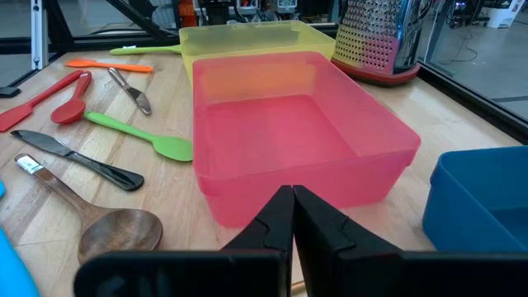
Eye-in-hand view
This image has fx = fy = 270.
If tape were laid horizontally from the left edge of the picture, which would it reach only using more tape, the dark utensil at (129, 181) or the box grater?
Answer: the box grater
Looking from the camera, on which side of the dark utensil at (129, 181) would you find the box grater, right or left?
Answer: right
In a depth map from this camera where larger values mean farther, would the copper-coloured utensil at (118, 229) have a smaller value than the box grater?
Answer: yes
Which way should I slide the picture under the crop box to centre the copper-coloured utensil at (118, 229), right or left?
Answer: right
